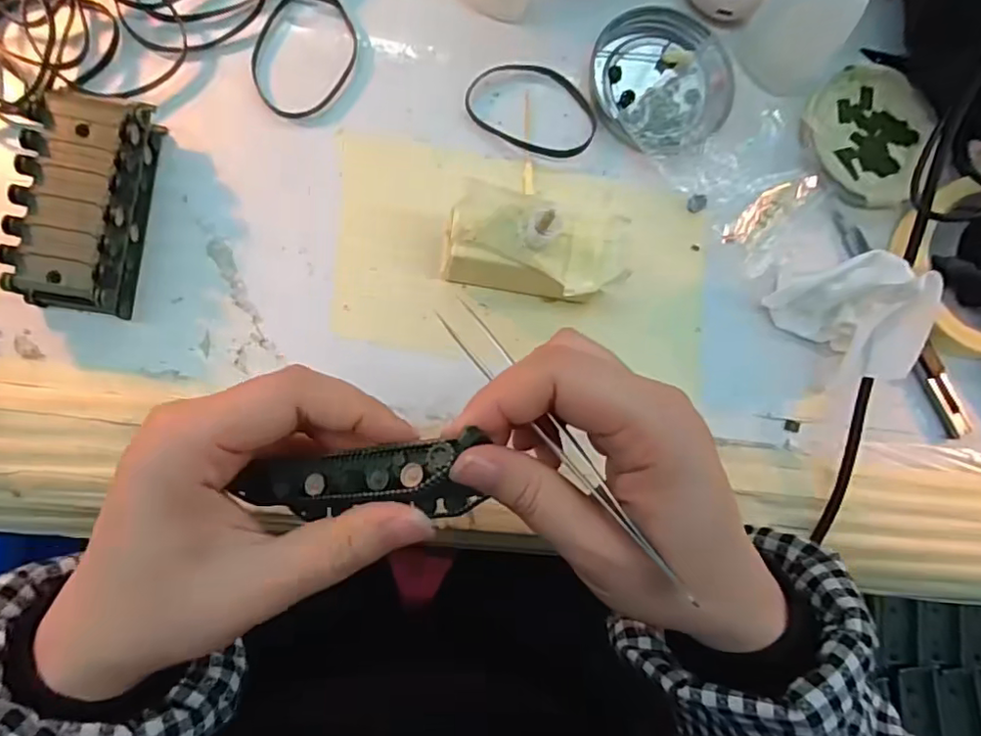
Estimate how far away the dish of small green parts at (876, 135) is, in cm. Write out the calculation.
Opposite edges: (809, 100), (907, 200)
Real span ~ 7.9 cm
Apparent span = sqrt((907 - 809)**2 + (200 - 100)**2) = 140 px
Focal length ~ 570 px
Distance = focal length * real span / apparent span = 570 * 7.9 / 140 = 32.2 cm
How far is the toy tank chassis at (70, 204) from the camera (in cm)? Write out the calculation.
Opposite edges: (96, 94), (58, 308)
Real span ~ 9.8 cm
Apparent span = sqrt((96 - 58)**2 + (308 - 94)**2) = 217 px
Distance = focal length * real span / apparent span = 570 * 9.8 / 217 = 25.7 cm
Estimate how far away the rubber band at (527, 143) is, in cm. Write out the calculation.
Opposite edges: (472, 79), (592, 142)
Real span ~ 7.1 cm
Apparent span = sqrt((592 - 472)**2 + (142 - 79)**2) = 136 px
Distance = focal length * real span / apparent span = 570 * 7.1 / 136 = 29.8 cm
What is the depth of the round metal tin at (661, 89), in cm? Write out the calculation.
Opposite edges: (661, 6), (661, 155)
Real span ~ 8.1 cm
Apparent span = 155 - 6 = 149 px
Distance = focal length * real span / apparent span = 570 * 8.1 / 149 = 31.0 cm
